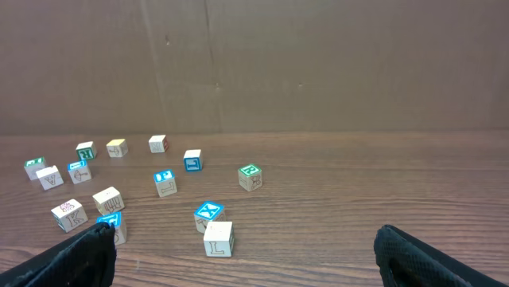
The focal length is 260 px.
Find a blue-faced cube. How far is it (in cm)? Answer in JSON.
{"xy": [209, 212], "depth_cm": 33.7}
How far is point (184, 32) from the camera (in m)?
0.56
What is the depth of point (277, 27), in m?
0.54
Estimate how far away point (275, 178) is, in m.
0.45
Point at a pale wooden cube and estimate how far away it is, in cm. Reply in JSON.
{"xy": [69, 214], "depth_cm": 35.9}
